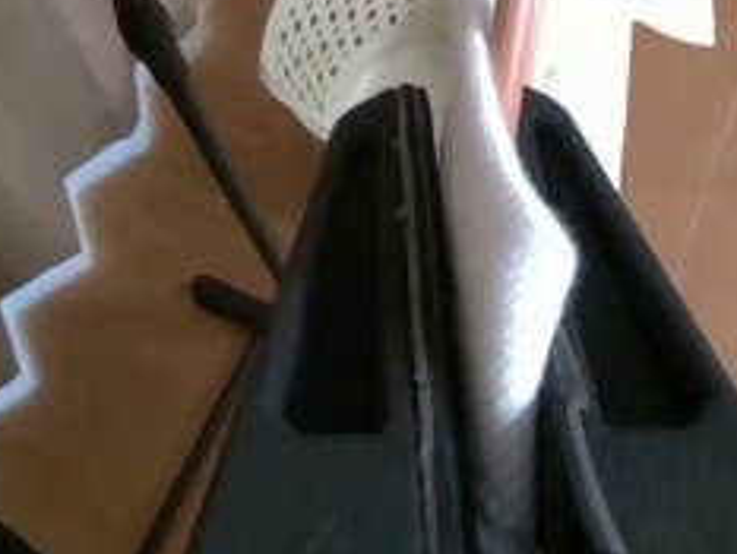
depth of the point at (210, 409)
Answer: Approx. 1.410 m
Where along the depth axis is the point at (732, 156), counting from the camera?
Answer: Approx. 1.466 m
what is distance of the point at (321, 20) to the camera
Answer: Approx. 1.359 m
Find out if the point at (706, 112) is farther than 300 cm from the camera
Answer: No
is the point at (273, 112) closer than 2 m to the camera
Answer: Yes
